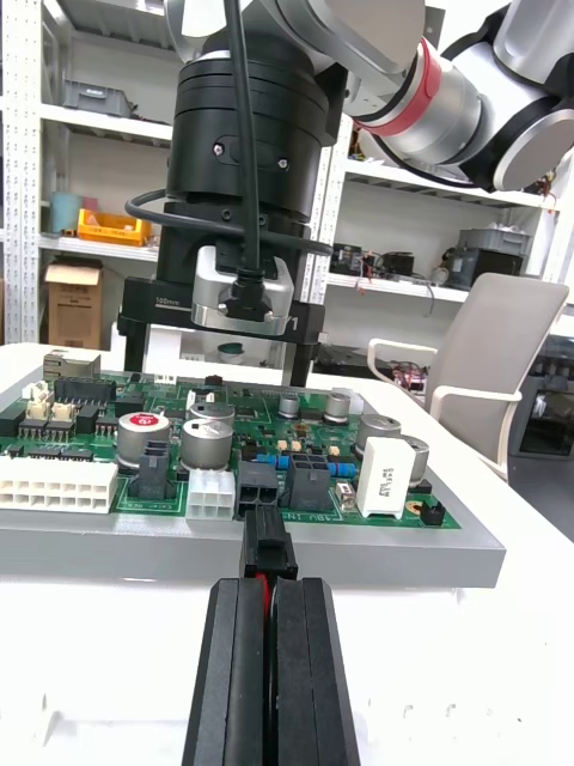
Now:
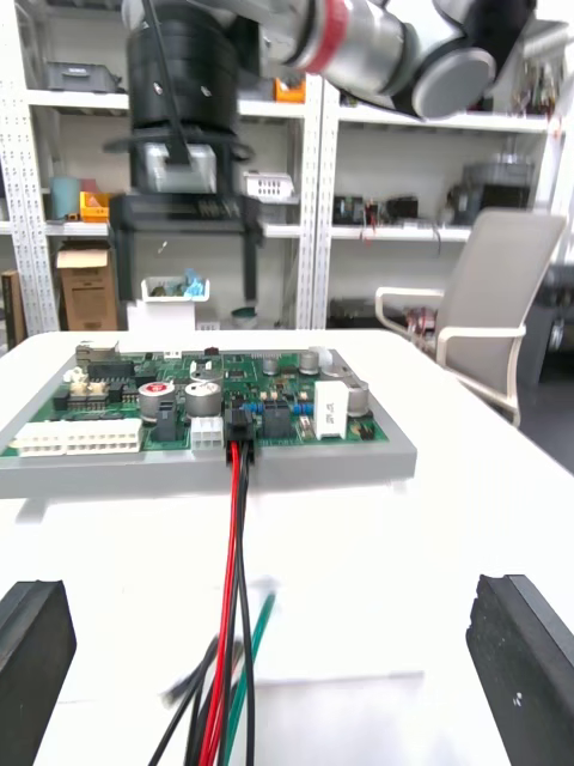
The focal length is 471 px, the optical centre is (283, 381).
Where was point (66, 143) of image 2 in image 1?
[73, 160]
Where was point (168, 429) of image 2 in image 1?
[154, 482]
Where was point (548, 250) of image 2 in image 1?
[550, 318]
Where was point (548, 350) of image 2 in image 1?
[531, 417]
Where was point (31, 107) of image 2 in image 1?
[43, 120]
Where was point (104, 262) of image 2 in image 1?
[95, 281]
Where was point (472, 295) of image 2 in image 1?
[468, 354]
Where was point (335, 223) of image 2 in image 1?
[332, 270]
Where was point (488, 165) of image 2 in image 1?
[485, 232]
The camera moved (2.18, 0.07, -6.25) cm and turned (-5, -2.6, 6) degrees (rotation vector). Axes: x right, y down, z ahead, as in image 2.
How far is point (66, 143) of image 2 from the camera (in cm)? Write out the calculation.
In image 1: (73, 160)
Lens distortion: small
Without the rotation = (73, 160) rotated by (5, 2.6, -6) degrees = (65, 136)
Shift in y = 136 - 143 = -7 px, too small to triangulate
Depth by eye: about 242.6 cm
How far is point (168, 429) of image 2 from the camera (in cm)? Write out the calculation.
In image 1: (154, 482)
Lens distortion: small
Without the rotation = (154, 482) rotated by (5, 2.6, -6) degrees = (187, 450)
Shift in y = 450 - 429 = 21 px
Pixels from centre = 450 - 381 = 69 px
Depth = (focal length * move down - pixels from centre * move ahead) / shift = (471 * 0.07 - 69 * (-6.25)) / 21 = (32.97 - (-431.25)) / 21 = 464.22 / 21 = 22.1 cm
